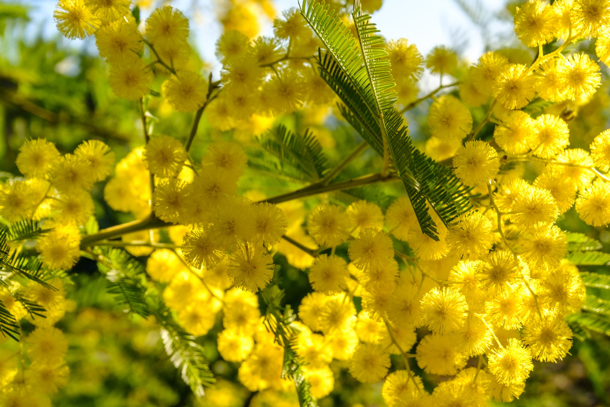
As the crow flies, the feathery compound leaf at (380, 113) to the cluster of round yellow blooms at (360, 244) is 24 millimeters.
